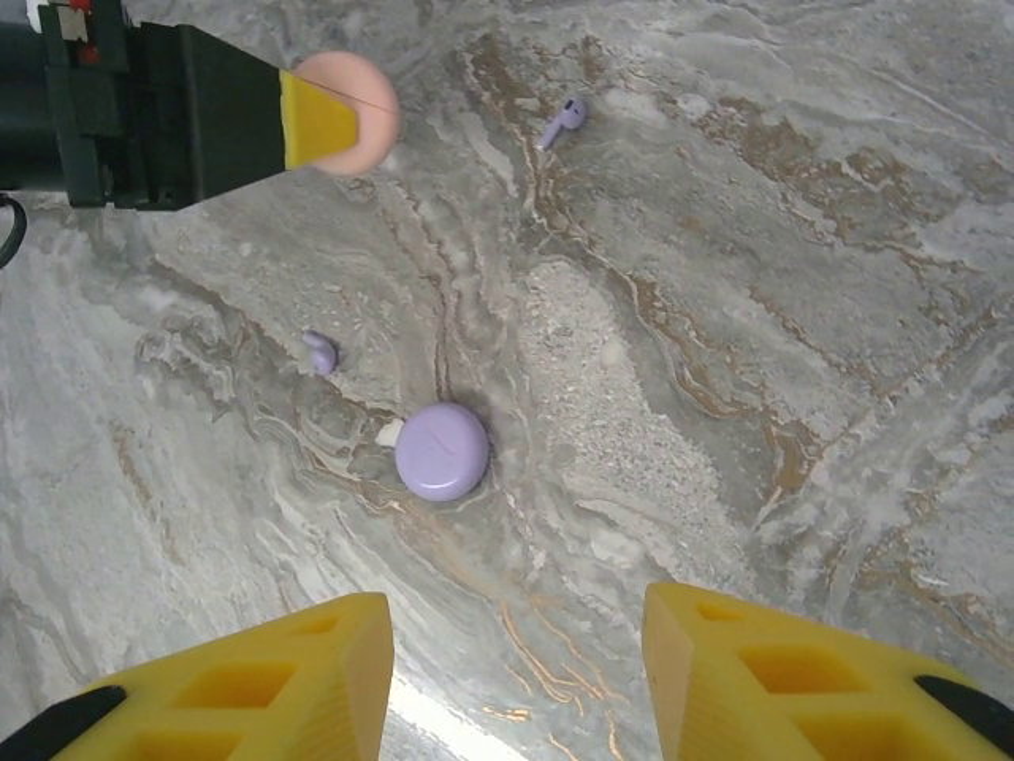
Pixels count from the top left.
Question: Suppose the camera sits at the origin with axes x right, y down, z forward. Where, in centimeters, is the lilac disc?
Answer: (-3.3, 3.3, 30.5)

